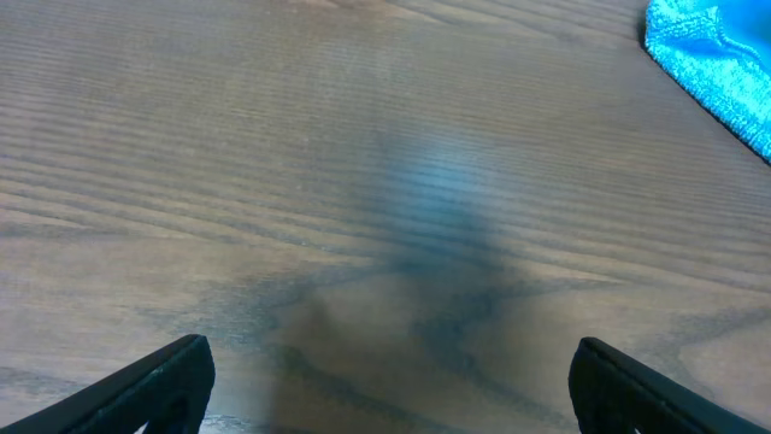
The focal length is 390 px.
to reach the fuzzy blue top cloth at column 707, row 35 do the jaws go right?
Yes

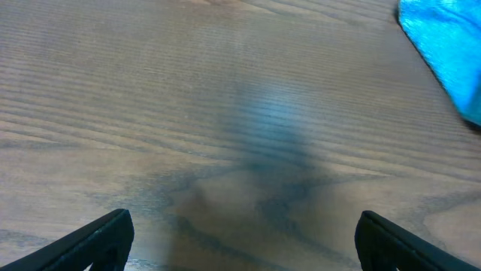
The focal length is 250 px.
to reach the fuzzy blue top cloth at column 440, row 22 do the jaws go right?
Yes

